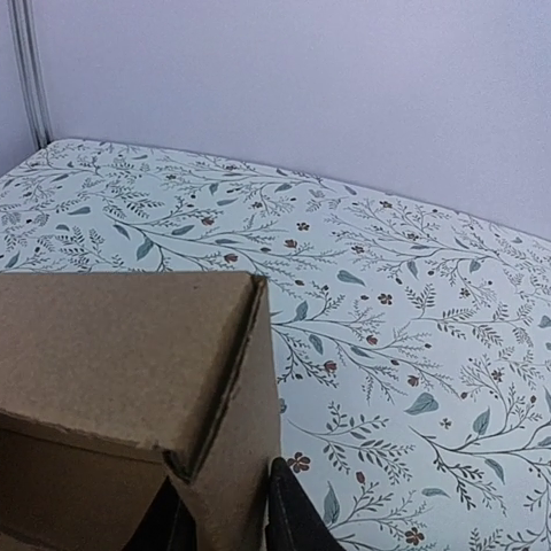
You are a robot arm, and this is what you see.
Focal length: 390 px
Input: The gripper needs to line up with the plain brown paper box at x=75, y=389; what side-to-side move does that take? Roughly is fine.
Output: 25 millimetres to the left.
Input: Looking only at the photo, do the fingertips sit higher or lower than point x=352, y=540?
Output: Higher.
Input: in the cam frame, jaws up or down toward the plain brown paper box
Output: Up.
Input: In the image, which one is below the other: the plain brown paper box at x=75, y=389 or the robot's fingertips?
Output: The robot's fingertips.
